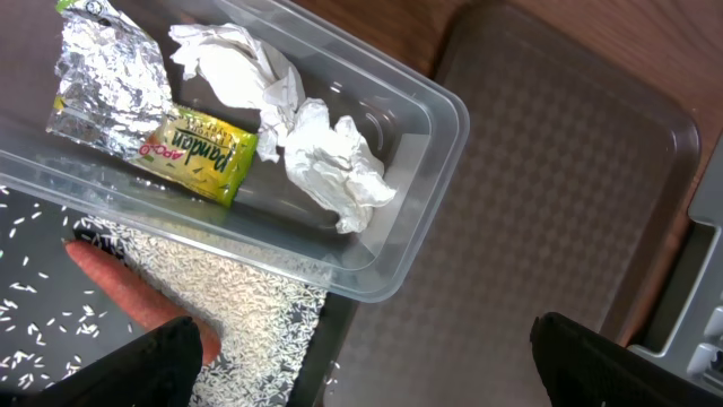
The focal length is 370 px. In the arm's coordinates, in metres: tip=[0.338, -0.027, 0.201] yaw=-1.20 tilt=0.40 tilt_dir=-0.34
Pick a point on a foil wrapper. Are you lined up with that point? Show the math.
Foil wrapper: pixel (111, 106)
Going straight down, the gripper lands at: (295, 207)
Gap right in the picture ≈ -0.120 m
Gap up in the picture ≈ 0.073 m
Picture right, in the arm's axes = (cos(yaw), sin(yaw)) = (cos(-1.20), sin(-1.20)) = (0.362, -0.932)
Picture up, in the arm's axes = (-sin(yaw), cos(yaw)) = (0.932, 0.362)
Move = gap right × picture right + gap up × picture up = -0.120 × (0.362, -0.932) + 0.073 × (0.932, 0.362) = (0.025, 0.138) m
New position = tip + move = (0.338, -0.027) + (0.025, 0.138) = (0.363, 0.111) m
Length of the move = √(0.025² + 0.138²) = 0.140 m
Lined up (within 0.02 m)? 0.140 ≥ 0.02, so no
